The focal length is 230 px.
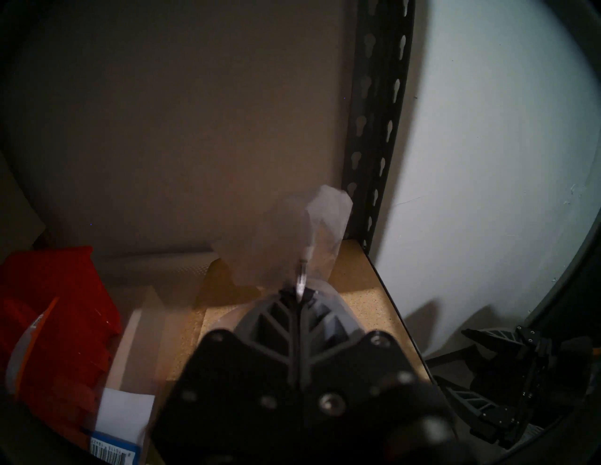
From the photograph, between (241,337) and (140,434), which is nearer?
(241,337)

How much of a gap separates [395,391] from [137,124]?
287mm

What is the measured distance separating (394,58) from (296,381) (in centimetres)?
24.6

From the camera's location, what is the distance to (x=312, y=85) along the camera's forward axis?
0.214 meters

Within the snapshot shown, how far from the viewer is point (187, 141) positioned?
0.749 ft

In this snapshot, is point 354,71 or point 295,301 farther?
point 354,71

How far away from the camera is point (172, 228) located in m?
0.290

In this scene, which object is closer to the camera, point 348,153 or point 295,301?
point 295,301

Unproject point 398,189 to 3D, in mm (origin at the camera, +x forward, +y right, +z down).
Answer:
(308, 138, -57)

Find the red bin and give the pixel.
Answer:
(58, 311)

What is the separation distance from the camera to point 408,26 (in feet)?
0.506

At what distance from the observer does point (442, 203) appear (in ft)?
1.095

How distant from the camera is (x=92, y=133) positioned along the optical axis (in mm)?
200

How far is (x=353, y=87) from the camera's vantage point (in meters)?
0.209

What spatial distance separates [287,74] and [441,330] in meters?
0.777

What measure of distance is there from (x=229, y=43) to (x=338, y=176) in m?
0.179

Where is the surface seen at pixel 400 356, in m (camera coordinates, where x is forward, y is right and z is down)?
(0.069, 0.033, 0.041)

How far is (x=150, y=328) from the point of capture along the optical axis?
0.562 ft
